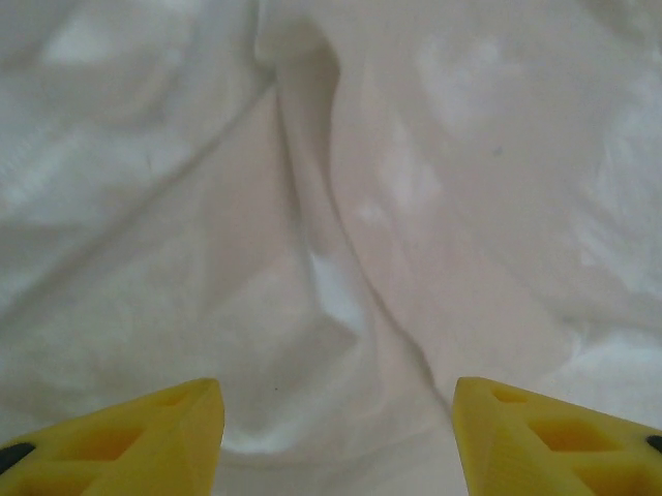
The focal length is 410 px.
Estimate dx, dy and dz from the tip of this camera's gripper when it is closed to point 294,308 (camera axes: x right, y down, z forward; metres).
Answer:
(-0.014, -0.014, 0.044)

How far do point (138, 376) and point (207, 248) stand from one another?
0.040 m

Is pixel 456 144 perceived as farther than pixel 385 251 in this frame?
Yes

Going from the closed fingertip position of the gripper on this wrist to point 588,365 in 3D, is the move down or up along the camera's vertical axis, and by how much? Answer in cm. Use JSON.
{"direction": "down", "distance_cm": 3.4}

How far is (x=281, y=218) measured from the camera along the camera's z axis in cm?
13.7

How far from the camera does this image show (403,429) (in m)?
0.159

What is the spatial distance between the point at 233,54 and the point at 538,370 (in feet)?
0.670

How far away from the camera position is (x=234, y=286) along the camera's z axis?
0.127 metres

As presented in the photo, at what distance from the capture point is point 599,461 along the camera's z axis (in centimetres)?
5.8

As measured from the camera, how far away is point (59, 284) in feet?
0.335

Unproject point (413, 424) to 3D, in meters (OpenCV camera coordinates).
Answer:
(0.033, 0.071, 0.162)

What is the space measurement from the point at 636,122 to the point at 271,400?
324 mm

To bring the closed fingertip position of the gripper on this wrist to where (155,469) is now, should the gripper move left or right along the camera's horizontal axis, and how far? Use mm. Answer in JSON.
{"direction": "left", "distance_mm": 29}

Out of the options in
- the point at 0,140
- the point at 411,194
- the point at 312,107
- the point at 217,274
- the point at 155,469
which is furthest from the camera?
the point at 411,194

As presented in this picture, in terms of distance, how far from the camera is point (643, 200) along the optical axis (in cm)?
29.3

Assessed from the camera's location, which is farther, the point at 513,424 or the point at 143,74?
the point at 143,74

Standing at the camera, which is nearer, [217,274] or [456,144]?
[217,274]

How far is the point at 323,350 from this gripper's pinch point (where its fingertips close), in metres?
0.049

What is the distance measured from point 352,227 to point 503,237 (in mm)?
92

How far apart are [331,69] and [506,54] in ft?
0.380

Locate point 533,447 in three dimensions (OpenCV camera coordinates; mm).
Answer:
(31, 31, 62)

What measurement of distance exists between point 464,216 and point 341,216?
68 mm

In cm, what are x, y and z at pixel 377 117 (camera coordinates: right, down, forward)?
(1.8, -5.2, 16.2)

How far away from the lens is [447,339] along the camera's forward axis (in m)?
0.176

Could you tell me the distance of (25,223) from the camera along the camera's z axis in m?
0.099

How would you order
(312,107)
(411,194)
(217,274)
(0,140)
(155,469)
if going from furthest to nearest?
(411,194) > (312,107) > (217,274) > (0,140) > (155,469)

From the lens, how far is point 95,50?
0.110 meters
